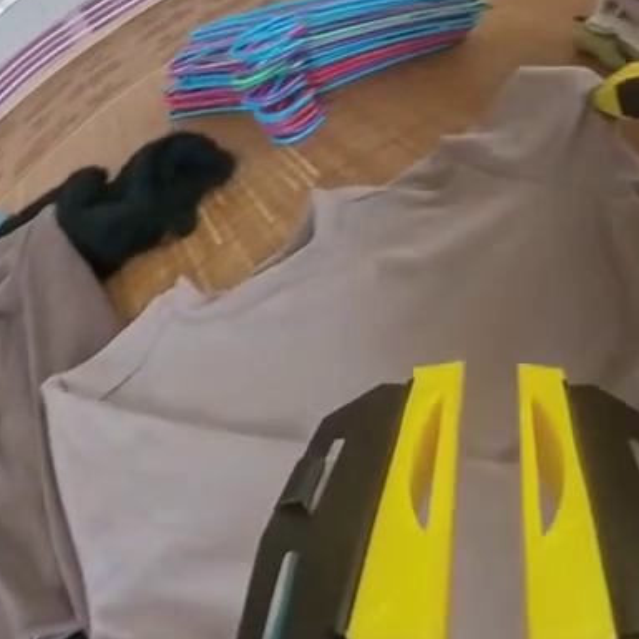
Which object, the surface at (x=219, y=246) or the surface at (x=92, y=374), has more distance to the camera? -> The surface at (x=219, y=246).
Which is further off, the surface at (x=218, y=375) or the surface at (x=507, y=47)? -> The surface at (x=507, y=47).
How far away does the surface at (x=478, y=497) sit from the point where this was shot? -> 0.241 m.
